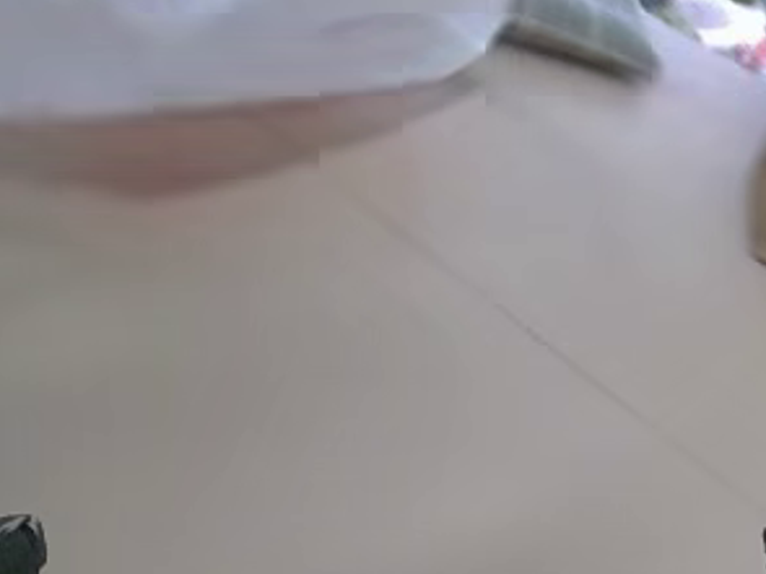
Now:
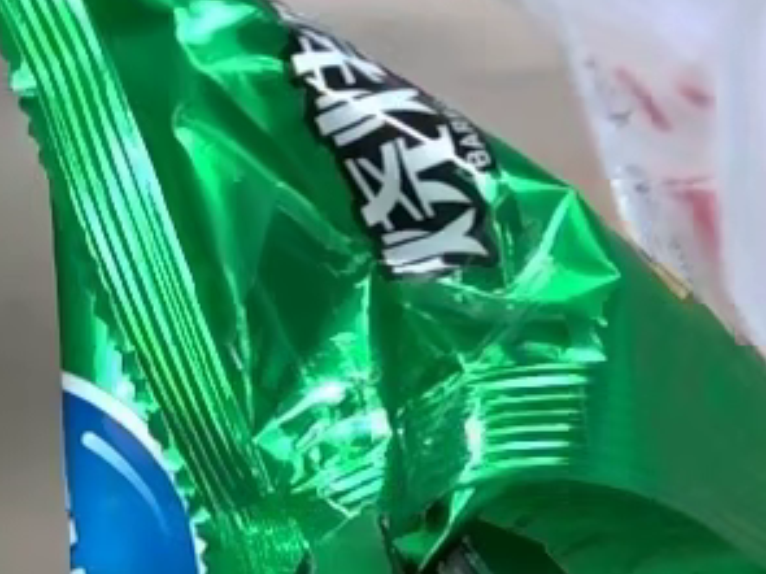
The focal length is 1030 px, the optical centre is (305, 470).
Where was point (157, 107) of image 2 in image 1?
out of view
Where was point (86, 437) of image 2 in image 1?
out of view
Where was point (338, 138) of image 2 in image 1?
out of view
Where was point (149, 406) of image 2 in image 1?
out of view
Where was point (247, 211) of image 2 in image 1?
out of view
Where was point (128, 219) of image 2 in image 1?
out of view
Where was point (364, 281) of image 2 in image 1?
out of view
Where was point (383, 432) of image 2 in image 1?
out of view
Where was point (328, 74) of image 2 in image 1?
out of view
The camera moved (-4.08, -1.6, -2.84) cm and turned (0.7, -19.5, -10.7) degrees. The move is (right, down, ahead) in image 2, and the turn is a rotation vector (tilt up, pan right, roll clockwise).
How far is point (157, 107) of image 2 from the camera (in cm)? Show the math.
Same point in image 1: out of view, so can't triangulate
Estimated depth ≈ 11.1 cm
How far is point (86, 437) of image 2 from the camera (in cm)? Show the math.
Same point in image 1: out of view, so can't triangulate
Estimated depth ≈ 11.5 cm
